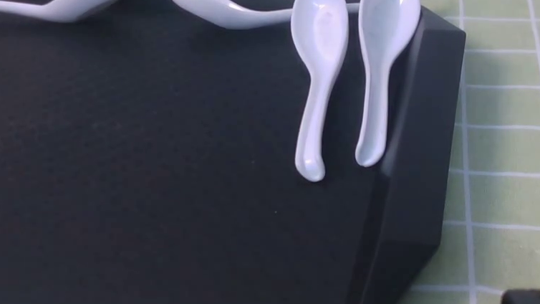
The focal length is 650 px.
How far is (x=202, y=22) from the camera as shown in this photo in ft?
1.569

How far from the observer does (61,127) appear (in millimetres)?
402

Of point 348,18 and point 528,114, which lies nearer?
point 528,114

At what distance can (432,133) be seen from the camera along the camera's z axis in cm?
32.3

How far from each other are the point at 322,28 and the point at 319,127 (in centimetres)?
9.4

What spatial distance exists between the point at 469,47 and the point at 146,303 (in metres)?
0.263

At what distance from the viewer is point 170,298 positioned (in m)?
0.298

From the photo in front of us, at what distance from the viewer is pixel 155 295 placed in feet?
0.985

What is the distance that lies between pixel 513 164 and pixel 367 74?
3.98 inches

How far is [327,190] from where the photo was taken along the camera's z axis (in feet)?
1.108

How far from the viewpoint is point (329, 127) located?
0.375 meters

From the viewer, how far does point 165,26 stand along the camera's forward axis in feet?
1.576

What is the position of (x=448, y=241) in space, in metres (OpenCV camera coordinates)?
(0.085, 0.043, 0.302)

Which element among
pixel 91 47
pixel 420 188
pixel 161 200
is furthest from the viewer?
pixel 91 47

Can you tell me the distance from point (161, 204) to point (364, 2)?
0.184 meters

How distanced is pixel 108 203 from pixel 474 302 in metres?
0.192

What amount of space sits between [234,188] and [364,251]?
0.081m

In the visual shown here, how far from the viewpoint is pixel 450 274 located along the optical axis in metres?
0.288

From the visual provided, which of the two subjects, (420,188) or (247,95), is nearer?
(420,188)

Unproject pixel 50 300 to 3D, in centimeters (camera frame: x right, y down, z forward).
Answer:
(-10.1, 6.9, 30.6)

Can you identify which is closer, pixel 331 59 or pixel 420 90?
pixel 420 90

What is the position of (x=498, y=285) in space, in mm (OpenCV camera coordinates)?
(101, 59, 280)

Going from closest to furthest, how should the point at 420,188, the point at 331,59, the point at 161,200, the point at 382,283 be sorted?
the point at 382,283 < the point at 420,188 < the point at 161,200 < the point at 331,59
